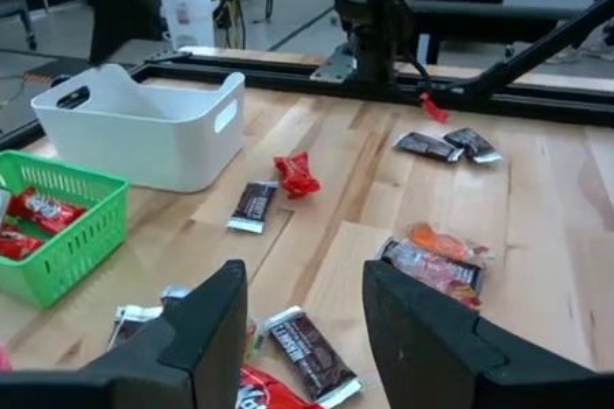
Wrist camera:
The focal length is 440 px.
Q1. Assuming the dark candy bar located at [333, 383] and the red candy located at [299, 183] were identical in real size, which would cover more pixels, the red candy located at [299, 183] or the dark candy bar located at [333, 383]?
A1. the dark candy bar

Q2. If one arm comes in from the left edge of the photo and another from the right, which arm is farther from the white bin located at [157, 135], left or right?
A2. right

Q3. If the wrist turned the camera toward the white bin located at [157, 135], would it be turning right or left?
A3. left

